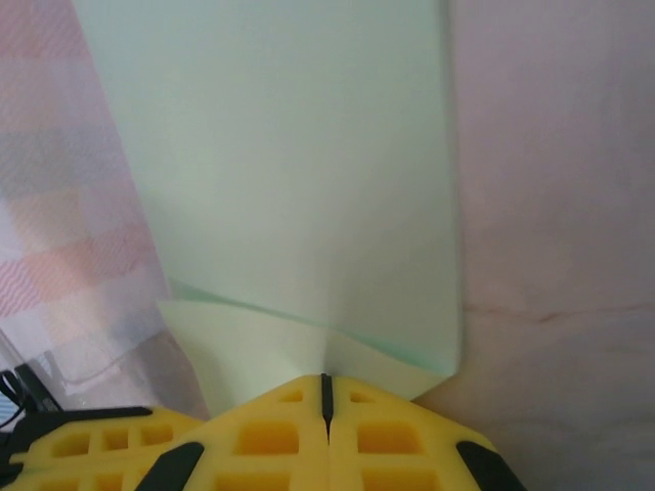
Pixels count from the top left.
> Could you figure out which of the surface at (165, 95) and the surface at (404, 163) is farther away?
A: the surface at (165, 95)
B: the surface at (404, 163)
A: the surface at (165, 95)
> Report the depth value at the surface at (161, 98).
A: 3.3 centimetres
B: 1.9 centimetres
C: 5.8 centimetres
D: 10.1 centimetres
D: 10.1 centimetres
> How far does the surface at (129, 466) lie from the point of view of this shot?
A: 38.5 centimetres
B: 11.5 centimetres
C: 21.0 centimetres
B: 11.5 centimetres
> I want to know how far the surface at (239, 368) is from the camera.
A: 12.0 centimetres
B: 19.8 centimetres
A: 12.0 centimetres
> How far away does the surface at (295, 374) sit from the point where this was shot?
A: 21.4 centimetres
B: 7.0 centimetres
C: 14.8 centimetres
D: 10.2 centimetres
D: 10.2 centimetres
